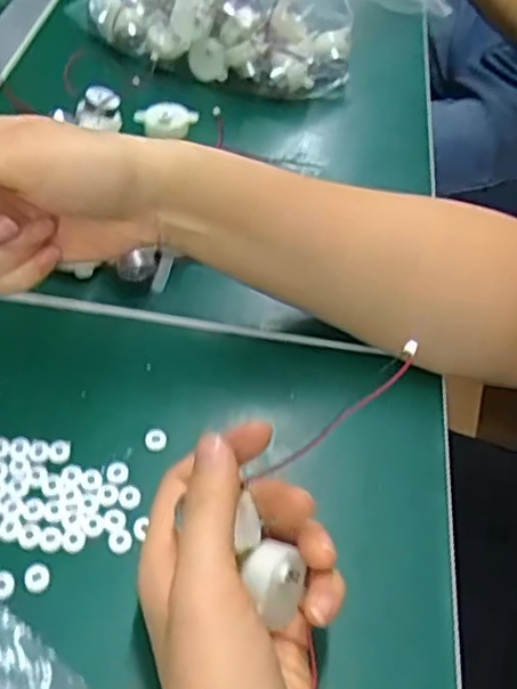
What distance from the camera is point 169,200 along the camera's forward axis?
0.336 m

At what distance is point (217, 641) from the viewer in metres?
0.228

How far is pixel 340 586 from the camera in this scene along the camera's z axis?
27.8 cm

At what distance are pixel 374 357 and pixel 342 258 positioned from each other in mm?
72

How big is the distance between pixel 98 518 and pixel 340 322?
16.5cm

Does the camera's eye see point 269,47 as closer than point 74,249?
No

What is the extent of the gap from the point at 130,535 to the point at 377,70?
468 millimetres

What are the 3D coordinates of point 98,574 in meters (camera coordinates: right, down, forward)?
(-0.074, 0.106, 0.319)

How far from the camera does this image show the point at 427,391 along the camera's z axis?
0.397 m

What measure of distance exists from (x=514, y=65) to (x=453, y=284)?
667 millimetres

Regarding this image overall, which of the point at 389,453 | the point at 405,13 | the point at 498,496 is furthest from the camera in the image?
the point at 405,13

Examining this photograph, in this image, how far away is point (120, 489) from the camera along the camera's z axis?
1.129 feet

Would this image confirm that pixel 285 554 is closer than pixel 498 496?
Yes

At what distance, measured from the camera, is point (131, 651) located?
0.992 feet

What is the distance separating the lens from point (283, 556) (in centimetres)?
27.7

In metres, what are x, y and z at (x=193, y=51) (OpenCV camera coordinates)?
(-0.054, -0.238, 0.572)

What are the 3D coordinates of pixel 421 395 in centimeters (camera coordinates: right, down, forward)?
(9.0, 2.9, 39.6)

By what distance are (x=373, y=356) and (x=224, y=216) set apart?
0.127 m

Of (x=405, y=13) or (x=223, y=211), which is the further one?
(x=405, y=13)

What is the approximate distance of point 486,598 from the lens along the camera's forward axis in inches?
18.55

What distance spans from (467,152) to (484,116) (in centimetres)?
6.6

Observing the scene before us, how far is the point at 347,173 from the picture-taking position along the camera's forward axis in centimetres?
53.0

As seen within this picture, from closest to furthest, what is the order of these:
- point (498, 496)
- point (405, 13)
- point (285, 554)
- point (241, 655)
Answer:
1. point (241, 655)
2. point (285, 554)
3. point (498, 496)
4. point (405, 13)
